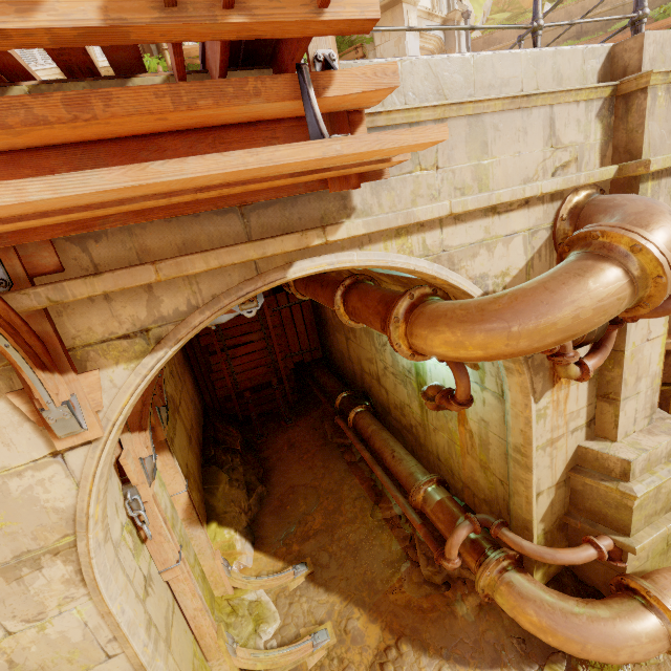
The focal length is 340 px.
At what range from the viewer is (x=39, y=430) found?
2.04m

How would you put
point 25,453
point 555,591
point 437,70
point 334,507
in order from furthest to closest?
1. point 334,507
2. point 555,591
3. point 437,70
4. point 25,453

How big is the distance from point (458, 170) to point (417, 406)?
4.39 meters

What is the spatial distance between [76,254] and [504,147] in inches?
122

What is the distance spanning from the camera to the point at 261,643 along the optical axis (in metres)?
4.92

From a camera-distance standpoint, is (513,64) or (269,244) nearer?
(269,244)

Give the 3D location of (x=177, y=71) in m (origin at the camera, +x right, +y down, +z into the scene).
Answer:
(-0.77, -1.28, 1.63)

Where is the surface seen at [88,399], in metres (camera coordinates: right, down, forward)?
(-1.52, 0.40, 2.06)

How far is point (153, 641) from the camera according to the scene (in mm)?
2771

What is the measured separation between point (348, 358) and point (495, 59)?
7.26 m

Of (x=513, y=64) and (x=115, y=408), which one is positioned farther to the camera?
(x=513, y=64)

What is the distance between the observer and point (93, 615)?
2434mm

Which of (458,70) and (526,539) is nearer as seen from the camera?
(458,70)

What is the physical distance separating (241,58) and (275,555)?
714 centimetres

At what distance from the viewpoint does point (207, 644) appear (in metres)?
4.05

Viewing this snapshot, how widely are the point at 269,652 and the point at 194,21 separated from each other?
646 cm

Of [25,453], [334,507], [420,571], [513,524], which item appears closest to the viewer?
[25,453]

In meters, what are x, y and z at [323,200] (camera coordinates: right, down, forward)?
(-0.08, -0.92, 2.29)

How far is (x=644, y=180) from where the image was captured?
3025 mm

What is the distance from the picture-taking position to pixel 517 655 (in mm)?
4156

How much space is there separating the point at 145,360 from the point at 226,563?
16.0 feet

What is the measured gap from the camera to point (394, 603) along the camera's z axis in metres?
5.00

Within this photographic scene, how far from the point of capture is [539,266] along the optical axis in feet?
10.2
